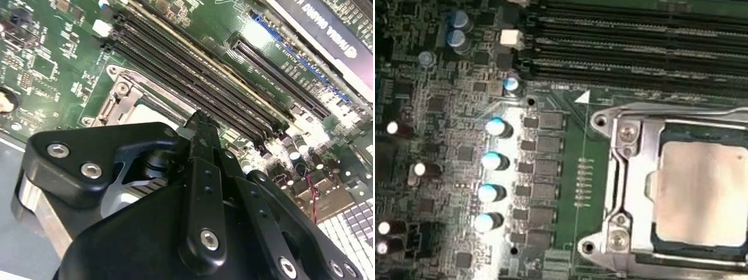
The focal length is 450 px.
1. Estimate the camera's range to pixel x=686, y=252.
about 189 mm
2. From the camera, how far is pixel x=724, y=122?
about 189 mm
3. If I'm looking through this camera, how far away is pixel x=497, y=9?
about 213 mm
4. Less than 100 mm between the lens and pixel x=551, y=52? Reply YES or NO.
NO
5. How much distance separates the camera from pixel x=690, y=162?
about 186 mm
